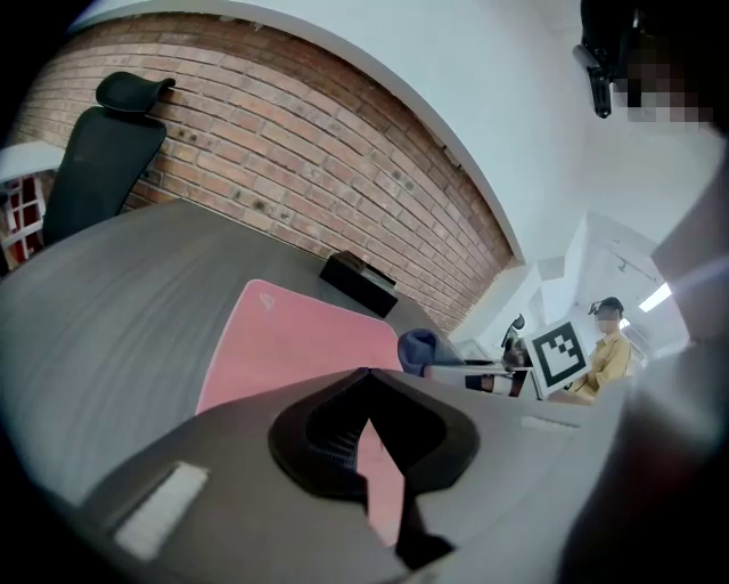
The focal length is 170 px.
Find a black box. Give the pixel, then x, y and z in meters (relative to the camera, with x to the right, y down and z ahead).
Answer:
[359,282], at (-0.024, -0.015, 0.523)

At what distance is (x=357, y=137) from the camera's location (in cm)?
49.1

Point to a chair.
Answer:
(104, 149)

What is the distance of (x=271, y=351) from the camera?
0.227m

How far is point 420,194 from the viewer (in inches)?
26.39

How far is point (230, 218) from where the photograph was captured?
1.619 feet

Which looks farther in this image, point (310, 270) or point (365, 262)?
point (365, 262)

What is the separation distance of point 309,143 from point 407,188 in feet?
1.345

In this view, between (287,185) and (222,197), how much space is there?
23.7 cm

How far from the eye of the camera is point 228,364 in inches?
6.69

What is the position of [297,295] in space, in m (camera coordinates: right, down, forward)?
(-0.161, 0.020, 0.382)

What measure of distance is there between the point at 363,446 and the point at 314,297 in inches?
13.13

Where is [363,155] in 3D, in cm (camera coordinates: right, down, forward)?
(-1.2, -47.6, 53.2)

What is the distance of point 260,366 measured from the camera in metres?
0.197

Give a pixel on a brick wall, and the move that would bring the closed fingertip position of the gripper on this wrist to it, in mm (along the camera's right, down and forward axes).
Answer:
(343,149), offset (-91, -533, 394)

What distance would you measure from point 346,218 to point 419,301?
2.122 ft

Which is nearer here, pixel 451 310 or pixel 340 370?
pixel 340 370

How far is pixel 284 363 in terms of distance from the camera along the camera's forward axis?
224 millimetres

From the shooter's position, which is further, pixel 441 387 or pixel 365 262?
pixel 365 262

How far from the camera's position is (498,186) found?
60.0cm
